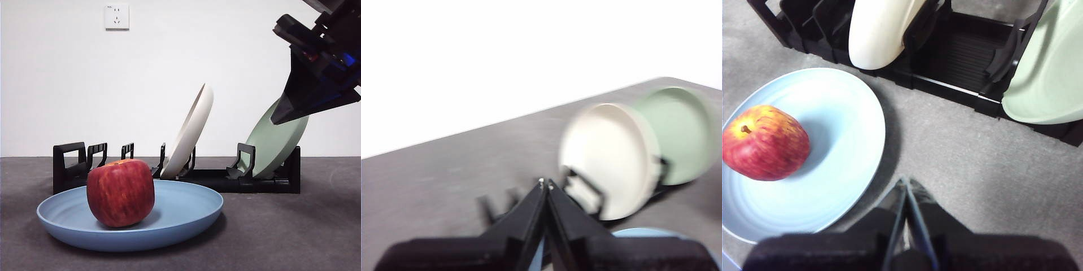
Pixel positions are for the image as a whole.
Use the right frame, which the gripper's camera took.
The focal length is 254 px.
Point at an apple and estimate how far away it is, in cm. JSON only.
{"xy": [764, 143], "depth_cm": 22.0}
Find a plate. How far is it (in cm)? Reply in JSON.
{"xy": [840, 141], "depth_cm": 28.1}
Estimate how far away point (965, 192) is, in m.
0.24
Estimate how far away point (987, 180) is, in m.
0.24
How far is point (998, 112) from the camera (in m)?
0.26
